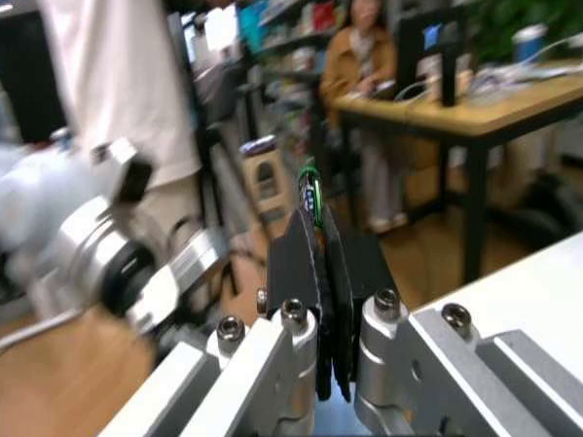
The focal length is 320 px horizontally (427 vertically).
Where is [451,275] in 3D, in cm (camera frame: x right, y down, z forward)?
(85.8, 23.3, 172.0)

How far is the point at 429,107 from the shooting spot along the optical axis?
123.9 cm

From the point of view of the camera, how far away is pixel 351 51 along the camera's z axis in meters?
1.856

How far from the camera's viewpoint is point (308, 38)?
264.3cm

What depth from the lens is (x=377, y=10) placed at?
71.29 inches

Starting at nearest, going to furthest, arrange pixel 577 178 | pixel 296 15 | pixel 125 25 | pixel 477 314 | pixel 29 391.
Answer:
pixel 477 314 → pixel 125 25 → pixel 29 391 → pixel 577 178 → pixel 296 15

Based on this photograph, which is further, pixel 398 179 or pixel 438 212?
pixel 438 212

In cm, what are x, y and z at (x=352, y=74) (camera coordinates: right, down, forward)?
(35.4, -62.8, 185.8)

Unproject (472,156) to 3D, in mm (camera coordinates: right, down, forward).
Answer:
(570, -147, 1013)

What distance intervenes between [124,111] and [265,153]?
5.837 feet

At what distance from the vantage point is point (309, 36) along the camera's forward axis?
2593 millimetres

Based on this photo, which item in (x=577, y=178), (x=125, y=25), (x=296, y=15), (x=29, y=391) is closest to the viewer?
(x=125, y=25)

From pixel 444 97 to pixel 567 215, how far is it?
89.2 centimetres

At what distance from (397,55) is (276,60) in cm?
230.4

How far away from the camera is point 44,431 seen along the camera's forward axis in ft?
4.547

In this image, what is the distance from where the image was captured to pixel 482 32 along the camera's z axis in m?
2.177

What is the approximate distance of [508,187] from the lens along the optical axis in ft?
6.481

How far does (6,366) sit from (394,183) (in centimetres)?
246.4

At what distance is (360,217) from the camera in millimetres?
2010

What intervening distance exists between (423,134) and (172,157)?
937 mm

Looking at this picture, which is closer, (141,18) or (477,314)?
(477,314)

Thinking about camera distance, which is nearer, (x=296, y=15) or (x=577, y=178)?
(x=577, y=178)

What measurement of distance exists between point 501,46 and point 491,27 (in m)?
0.121
